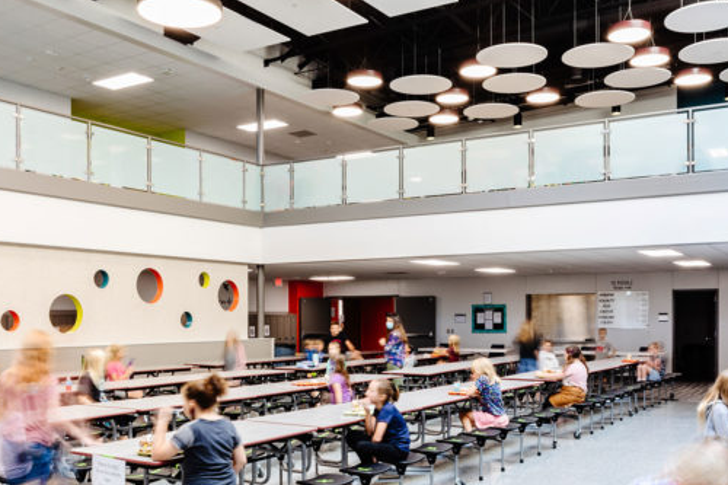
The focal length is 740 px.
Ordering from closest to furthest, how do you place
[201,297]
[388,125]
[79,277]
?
[79,277] < [201,297] < [388,125]

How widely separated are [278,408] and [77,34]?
697 cm

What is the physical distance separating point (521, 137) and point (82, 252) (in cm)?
755

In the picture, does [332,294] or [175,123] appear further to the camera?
[332,294]

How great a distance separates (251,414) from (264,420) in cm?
425

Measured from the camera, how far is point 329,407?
7822 millimetres

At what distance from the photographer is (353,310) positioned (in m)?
23.9

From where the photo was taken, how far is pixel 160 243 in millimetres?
13304

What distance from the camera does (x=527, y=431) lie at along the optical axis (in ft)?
35.0

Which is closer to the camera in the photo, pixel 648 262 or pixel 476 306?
pixel 648 262

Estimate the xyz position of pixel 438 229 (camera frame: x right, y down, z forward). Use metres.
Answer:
(1.32, -0.23, 12.93)

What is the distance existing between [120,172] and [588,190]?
25.6 ft

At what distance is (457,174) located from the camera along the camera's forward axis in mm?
12863

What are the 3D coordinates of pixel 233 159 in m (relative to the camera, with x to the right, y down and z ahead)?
(-2.63, -1.68, 14.94)

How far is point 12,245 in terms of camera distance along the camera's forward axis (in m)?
11.3

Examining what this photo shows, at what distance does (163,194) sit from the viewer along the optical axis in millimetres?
13398

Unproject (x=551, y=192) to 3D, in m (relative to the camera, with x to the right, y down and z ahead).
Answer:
(2.99, -0.79, 11.72)

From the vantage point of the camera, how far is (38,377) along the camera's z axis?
4.94 meters

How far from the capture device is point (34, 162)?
37.3 feet

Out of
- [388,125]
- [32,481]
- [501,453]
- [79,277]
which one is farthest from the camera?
[388,125]

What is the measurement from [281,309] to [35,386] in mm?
18151

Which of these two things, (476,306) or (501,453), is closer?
(501,453)

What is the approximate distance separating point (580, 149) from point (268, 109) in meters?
7.88
